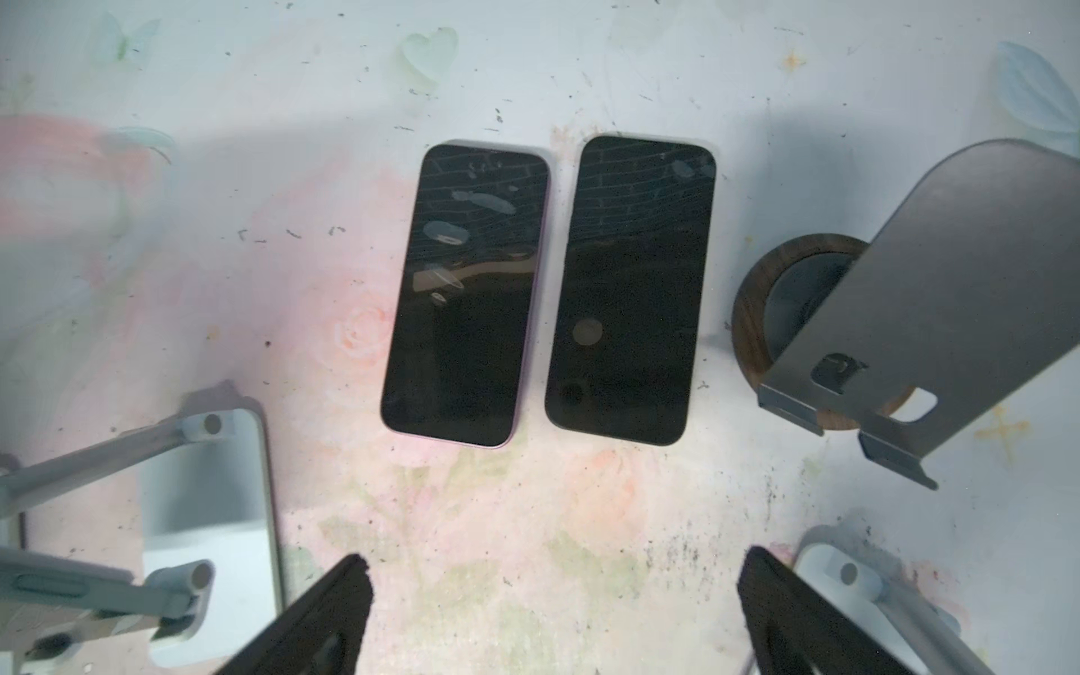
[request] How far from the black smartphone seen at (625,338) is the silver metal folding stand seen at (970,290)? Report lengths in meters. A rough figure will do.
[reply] 0.12 meters
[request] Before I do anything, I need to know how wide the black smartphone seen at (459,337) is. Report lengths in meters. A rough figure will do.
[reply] 0.07 meters
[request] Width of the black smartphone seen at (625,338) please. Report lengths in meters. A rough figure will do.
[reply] 0.07 meters
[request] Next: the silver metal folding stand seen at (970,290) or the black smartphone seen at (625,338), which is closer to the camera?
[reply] the silver metal folding stand
